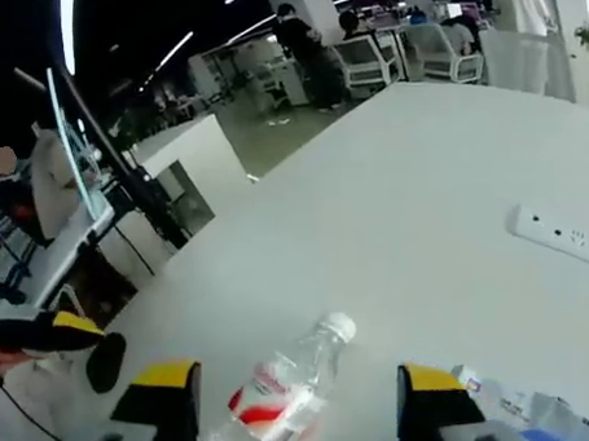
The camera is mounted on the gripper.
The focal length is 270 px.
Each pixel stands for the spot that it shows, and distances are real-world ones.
the point at 179,88 → the point at 137,316 length - 535 centimetres
depth reading for the point at 391,307 - 23 centimetres
sensor-to-point at 179,88 distance - 450 centimetres
